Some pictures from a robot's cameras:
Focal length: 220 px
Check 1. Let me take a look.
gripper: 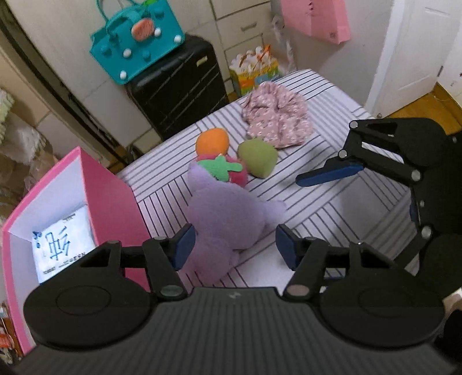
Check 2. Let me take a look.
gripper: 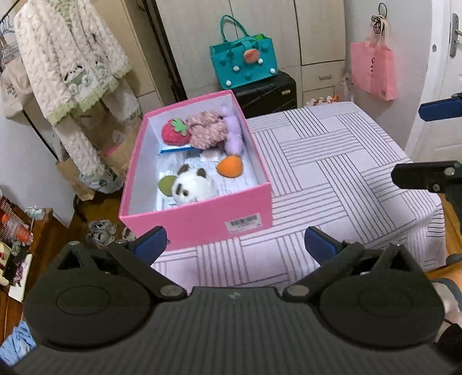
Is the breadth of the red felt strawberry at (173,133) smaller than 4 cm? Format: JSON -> {"estimate": false}
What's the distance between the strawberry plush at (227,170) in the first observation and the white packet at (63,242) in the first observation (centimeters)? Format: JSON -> {"estimate_cm": 23.1}
